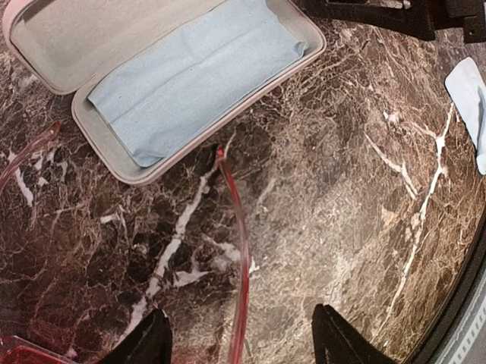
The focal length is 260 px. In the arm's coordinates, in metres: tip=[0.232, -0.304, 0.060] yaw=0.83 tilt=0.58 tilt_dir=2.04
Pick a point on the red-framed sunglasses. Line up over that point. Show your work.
Red-framed sunglasses: pixel (244, 258)
Spot straight below the gripper: (222, 287)
Offset right in the picture ~ 0.013 m
Offset up in the picture ~ 0.017 m
Picture right, in the arm's axes = (cos(yaw), sin(yaw)) = (cos(0.83), sin(0.83)) = (0.675, 0.738)
Picture up, in the arm's axes = (-sin(yaw), cos(yaw)) = (-0.738, 0.675)
Move = offset right * picture right + offset up * picture up = 0.013 * (0.675, 0.738) + 0.017 * (-0.738, 0.675) = (-0.004, 0.021) m
Target = tip + move = (0.232, -0.304) + (-0.004, 0.021) = (0.228, -0.283) m
Distance to move = sqrt((-0.004)**2 + 0.021**2) = 0.021 m
Already lined up (within 0.02 m)? 0.021 >= 0.02, so no
